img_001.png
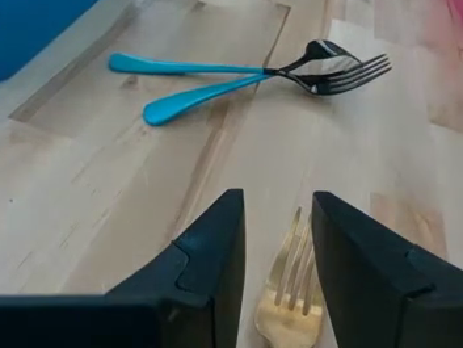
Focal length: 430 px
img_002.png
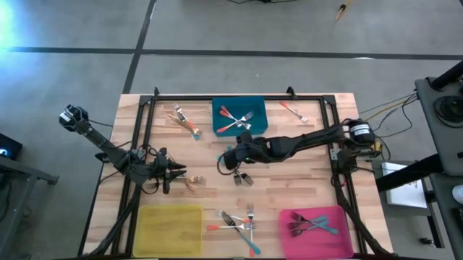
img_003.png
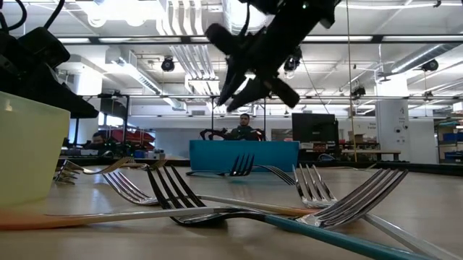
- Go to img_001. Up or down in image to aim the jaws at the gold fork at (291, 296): down
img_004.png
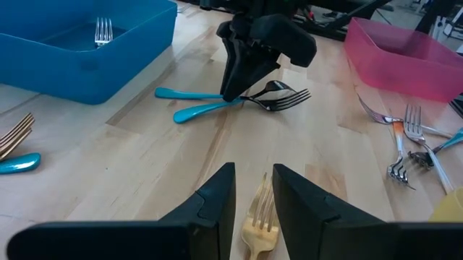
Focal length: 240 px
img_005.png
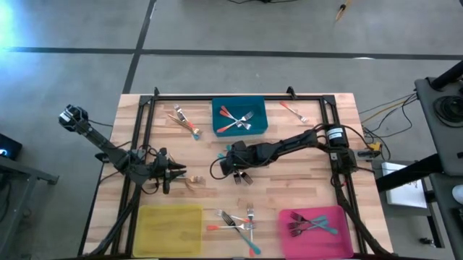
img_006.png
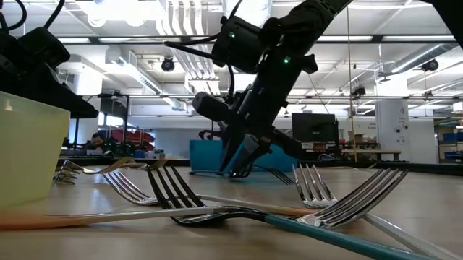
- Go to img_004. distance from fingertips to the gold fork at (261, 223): 4 in
